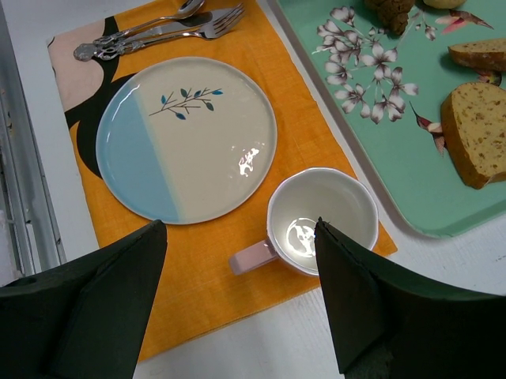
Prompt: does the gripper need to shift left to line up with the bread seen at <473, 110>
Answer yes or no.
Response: no

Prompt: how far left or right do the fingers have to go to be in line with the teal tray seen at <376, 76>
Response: 158 millimeters to the right

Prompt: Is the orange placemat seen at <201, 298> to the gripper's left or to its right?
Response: left

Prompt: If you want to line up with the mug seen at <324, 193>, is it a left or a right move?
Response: right

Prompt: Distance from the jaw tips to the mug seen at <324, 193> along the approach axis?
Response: 83 millimeters

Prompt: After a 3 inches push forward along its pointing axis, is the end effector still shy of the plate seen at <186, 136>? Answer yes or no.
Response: yes

